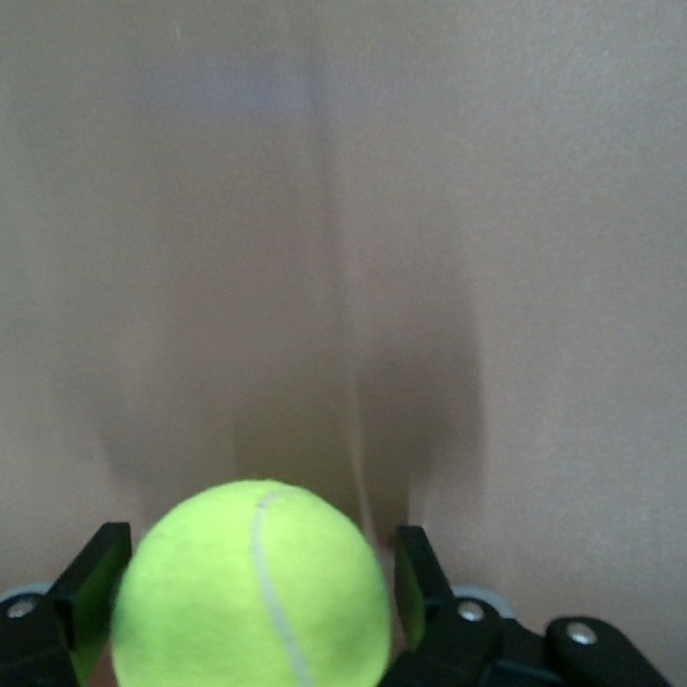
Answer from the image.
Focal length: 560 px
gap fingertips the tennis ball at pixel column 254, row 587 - 4.8 centimeters
